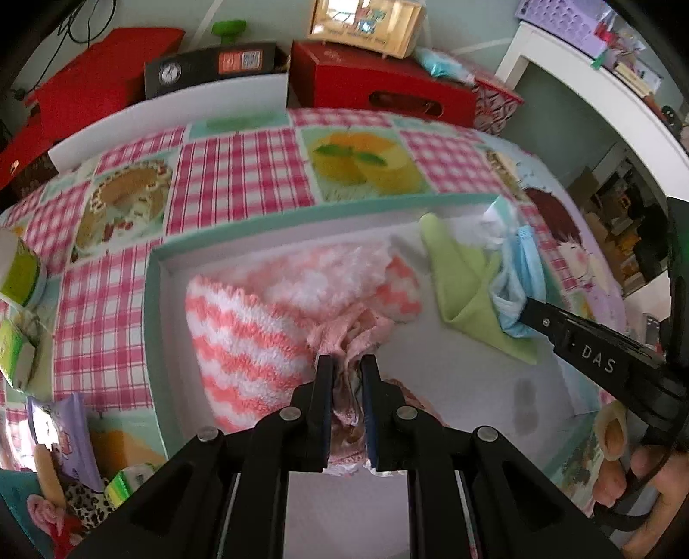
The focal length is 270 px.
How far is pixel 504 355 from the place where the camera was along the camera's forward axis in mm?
167

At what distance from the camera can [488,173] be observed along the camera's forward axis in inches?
10.73

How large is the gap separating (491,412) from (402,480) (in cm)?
7.7

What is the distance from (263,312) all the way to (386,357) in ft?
0.257

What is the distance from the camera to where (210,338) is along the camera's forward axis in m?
0.114

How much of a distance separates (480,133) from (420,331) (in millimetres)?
379

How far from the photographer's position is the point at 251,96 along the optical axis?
0.837 ft

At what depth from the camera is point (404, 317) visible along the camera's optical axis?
159mm

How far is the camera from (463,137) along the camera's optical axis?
30.3 centimetres

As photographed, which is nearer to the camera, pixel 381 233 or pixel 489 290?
pixel 489 290

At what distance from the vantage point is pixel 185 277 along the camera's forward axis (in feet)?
0.483

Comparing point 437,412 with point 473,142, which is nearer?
point 437,412

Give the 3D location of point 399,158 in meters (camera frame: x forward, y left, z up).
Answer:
(0.242, -0.058, 0.141)

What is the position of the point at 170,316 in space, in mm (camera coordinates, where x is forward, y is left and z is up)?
(135, 104, -12)

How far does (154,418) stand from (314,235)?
15.8cm

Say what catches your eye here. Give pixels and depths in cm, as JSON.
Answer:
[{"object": "fluffy pink-and-white striped sock", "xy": [241, 344], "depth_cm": 11.1}, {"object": "bunched pale pink cloth", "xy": [351, 333], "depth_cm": 12.1}]

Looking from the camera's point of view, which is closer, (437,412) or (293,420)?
(293,420)

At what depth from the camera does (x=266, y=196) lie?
0.628ft
